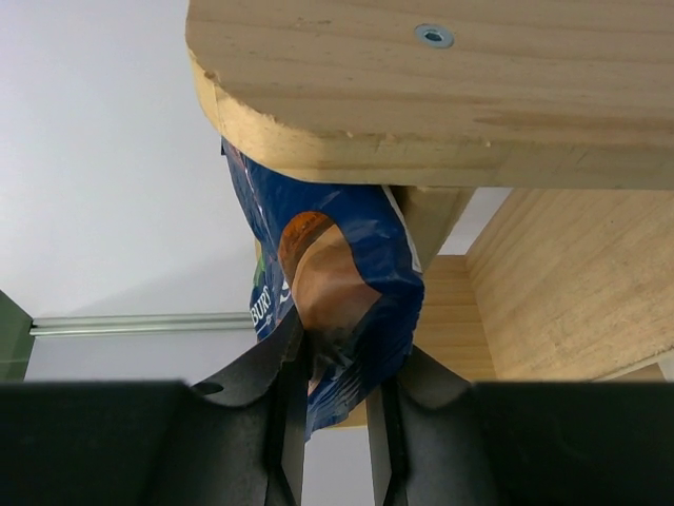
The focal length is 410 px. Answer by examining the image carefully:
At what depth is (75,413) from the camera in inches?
1.27

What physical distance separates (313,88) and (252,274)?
2.353ft

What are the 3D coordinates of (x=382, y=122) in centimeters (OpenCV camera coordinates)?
(0.8, -2.7, 8.2)

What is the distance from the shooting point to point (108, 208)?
1.945ft

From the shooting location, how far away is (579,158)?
90 mm

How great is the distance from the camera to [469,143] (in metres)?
0.08

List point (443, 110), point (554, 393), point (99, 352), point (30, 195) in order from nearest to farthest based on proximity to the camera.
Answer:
point (554, 393) → point (443, 110) → point (30, 195) → point (99, 352)

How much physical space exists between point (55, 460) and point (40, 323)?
3.183ft

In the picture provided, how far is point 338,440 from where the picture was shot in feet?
2.59

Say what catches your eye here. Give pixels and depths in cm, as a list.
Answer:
- shelf board (442, 105): 8.7 cm

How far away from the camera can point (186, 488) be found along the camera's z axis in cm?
4.0

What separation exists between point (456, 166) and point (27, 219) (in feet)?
2.27

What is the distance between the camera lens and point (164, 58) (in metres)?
0.43

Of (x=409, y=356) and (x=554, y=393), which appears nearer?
(x=554, y=393)

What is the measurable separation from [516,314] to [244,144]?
400mm

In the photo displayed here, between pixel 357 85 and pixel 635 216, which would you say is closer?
pixel 357 85

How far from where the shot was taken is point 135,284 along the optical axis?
753mm

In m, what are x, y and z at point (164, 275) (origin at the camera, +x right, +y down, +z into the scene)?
(-0.319, 0.033, 0.744)
